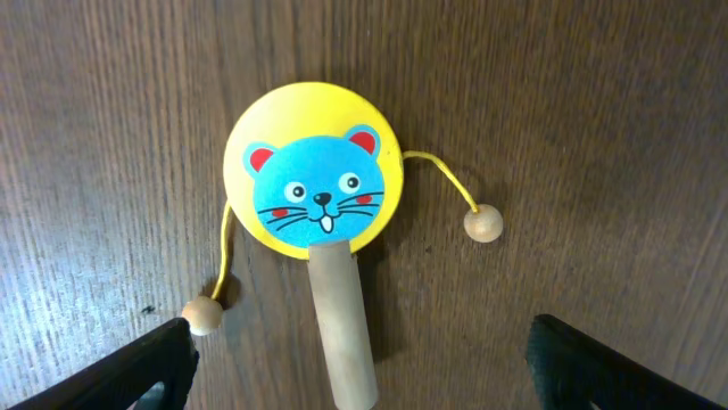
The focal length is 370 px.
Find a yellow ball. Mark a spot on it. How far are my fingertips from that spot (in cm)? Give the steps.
Where the fingertips would meet: pixel (362, 336), depth ≈ 9.5 cm
Yellow ball: pixel (484, 222), depth ≈ 11.3 cm
Forward = object depth - fingertip depth = 11.3 - 9.5 = 1.8 cm
Right of the fingertips ≈ 3.7 cm
Down from the fingertips ≈ -2.9 cm
Total distance = √(forward² + right² + down²) = √(1.8² + 3.7² + (-2.9)²) = 5.0 cm
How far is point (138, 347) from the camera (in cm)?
7.5
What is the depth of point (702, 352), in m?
0.150
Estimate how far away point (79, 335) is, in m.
0.122
